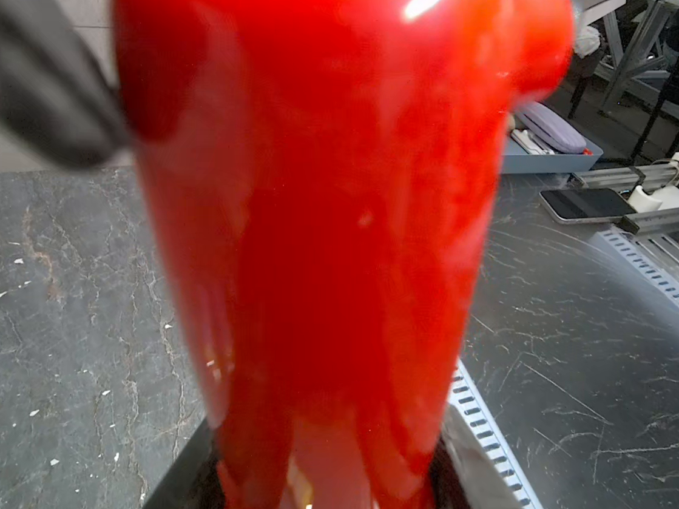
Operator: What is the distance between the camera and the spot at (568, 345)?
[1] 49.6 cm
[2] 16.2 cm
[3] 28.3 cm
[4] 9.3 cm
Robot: [1] 49.6 cm
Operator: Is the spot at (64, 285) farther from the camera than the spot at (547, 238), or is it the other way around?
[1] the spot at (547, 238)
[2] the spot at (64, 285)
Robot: [1] the spot at (547, 238)
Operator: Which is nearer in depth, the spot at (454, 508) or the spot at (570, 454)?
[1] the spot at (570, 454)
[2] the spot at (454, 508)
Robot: [2] the spot at (454, 508)
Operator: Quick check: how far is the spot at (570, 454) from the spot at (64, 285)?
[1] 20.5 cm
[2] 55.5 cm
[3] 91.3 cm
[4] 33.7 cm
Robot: [2] 55.5 cm
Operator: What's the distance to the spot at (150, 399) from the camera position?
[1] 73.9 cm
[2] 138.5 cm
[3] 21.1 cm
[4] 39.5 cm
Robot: [4] 39.5 cm
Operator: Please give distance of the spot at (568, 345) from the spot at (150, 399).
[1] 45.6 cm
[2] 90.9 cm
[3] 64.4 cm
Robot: [1] 45.6 cm
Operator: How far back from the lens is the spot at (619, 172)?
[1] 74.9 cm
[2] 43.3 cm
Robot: [1] 74.9 cm
